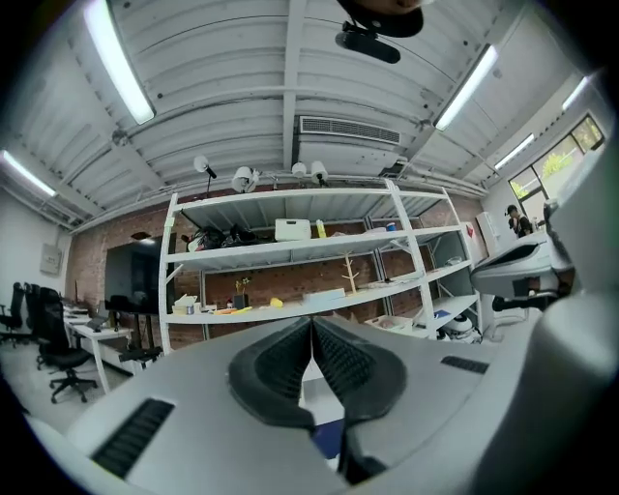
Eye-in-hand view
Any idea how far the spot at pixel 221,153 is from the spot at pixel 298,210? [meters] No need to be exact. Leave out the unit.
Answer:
1.3
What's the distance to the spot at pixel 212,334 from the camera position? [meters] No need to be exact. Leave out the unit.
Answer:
1.2
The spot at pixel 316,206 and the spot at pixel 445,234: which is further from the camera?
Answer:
spot at pixel 445,234
